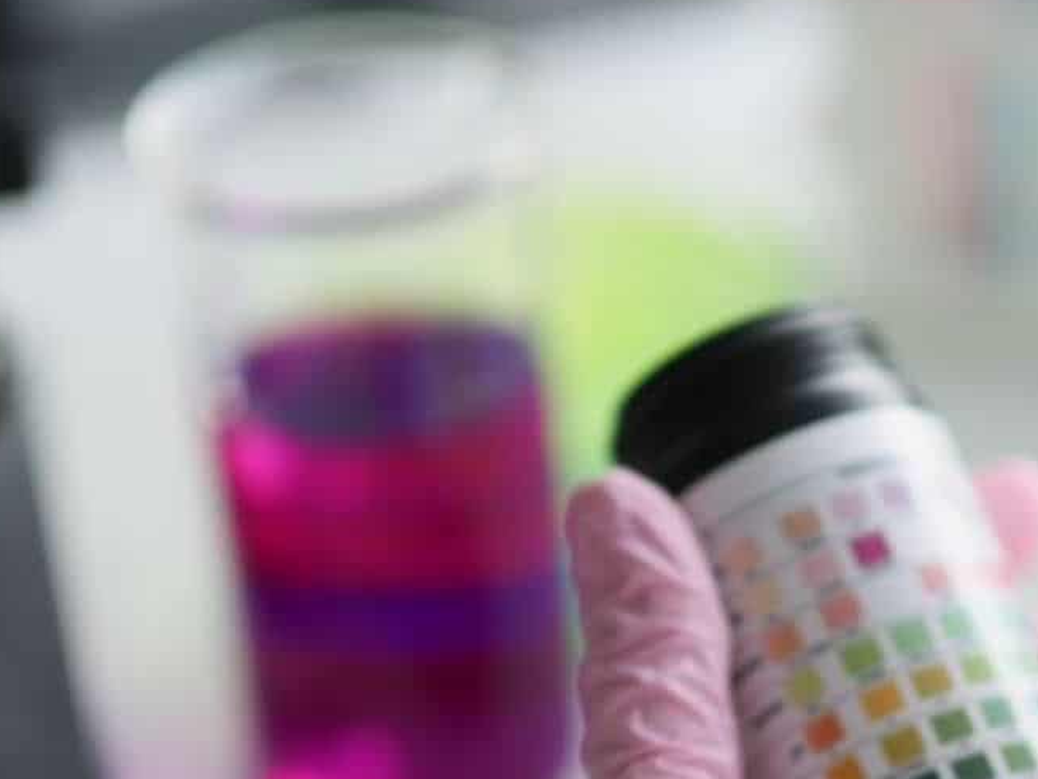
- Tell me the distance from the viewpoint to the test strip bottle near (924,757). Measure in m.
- 0.531 meters.
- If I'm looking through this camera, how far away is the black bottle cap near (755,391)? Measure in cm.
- Roughly 55.2 centimeters.
